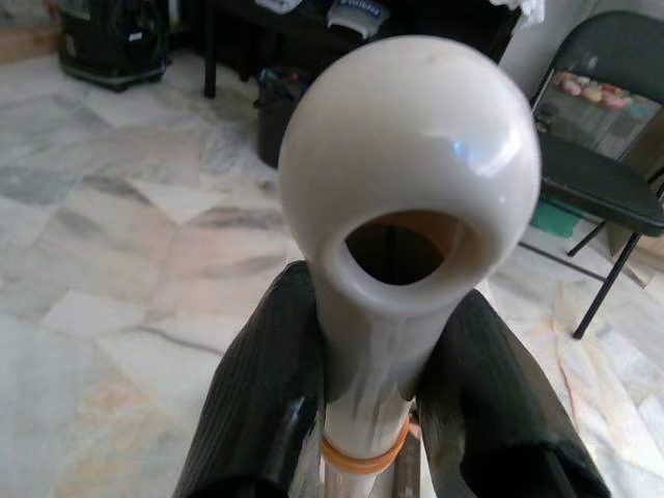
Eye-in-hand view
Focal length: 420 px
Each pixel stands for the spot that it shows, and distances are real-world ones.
What distance separates the spot at column 65, row 334 from the spot at column 10, row 410? No need to be exact. Spell it out.
Answer: Sixteen centimetres
Is the spot at column 260, row 223 in excess of 50 centimetres from the lens?
Answer: Yes
Can you tell me whether the spot at column 413, row 370 or the spot at column 42, row 261 is closer to the camera?
Answer: The spot at column 413, row 370
Which would the camera see as farther away: the spot at column 65, row 334 or the spot at column 574, row 73?
Answer: The spot at column 574, row 73
Please tell me the depth of the spot at column 10, row 410 as seen from the camera. No need to be exact. Spell it out.
Answer: Seventy-five centimetres
what depth is the spot at column 141, row 361 at
No need to be exact. Spell it out.
Answer: Eighty-five centimetres
